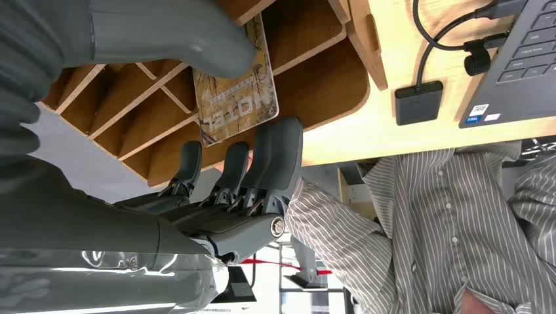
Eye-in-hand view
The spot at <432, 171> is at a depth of 550 millimeters.
